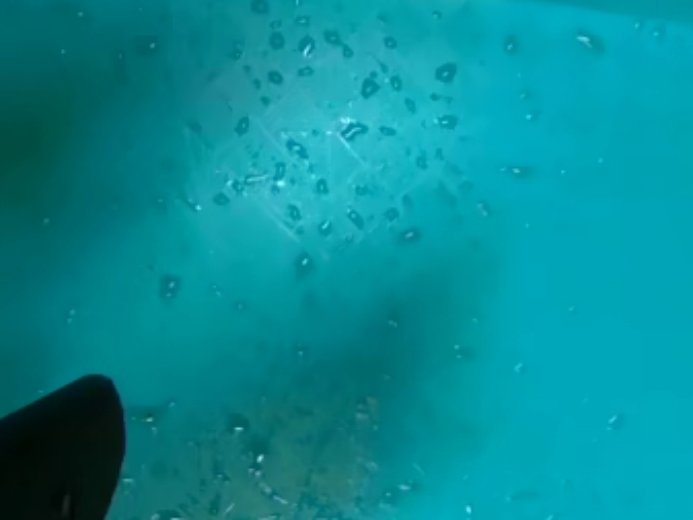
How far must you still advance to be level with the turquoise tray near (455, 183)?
4 in forward.

